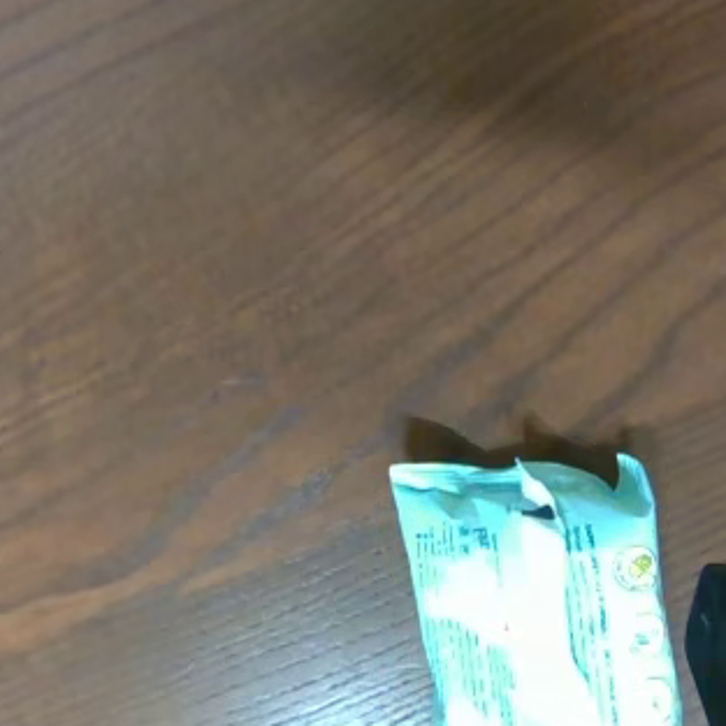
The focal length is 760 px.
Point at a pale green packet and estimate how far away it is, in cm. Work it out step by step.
Pixel: (534, 548)
Opposite edges: (426, 642), (662, 608)
Size in pixels = √((662 − 426)² + (642 − 608)²) = 238 px
Physical size ≈ 6.8 cm
Depth = focal length × physical size ÷ size in pixels = 760 × 6.8 ÷ 238 = 21.7 cm
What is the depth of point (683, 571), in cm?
23.1
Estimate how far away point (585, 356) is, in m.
0.241
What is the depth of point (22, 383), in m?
0.295
